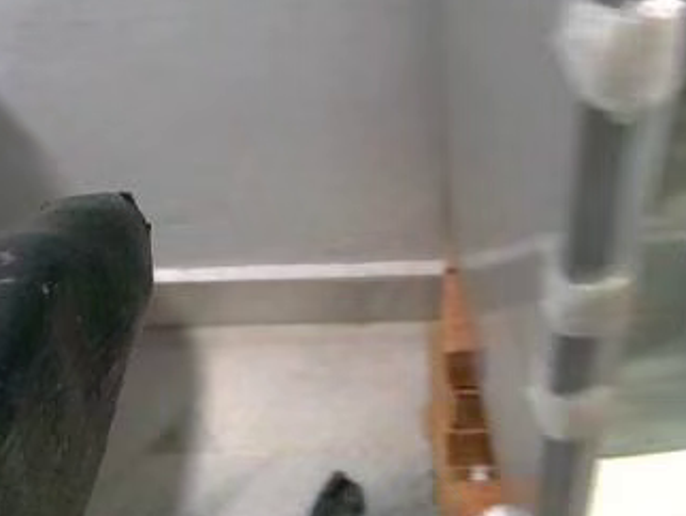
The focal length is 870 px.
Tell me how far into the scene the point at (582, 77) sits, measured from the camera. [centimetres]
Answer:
about 29.1 centimetres
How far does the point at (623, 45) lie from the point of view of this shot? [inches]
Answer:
about 11.1 inches
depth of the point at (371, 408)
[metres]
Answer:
about 0.972 metres
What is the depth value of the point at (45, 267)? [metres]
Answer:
about 0.076 metres
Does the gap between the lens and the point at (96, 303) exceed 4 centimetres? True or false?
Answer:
true
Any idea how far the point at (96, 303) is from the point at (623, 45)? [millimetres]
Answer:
about 242 millimetres
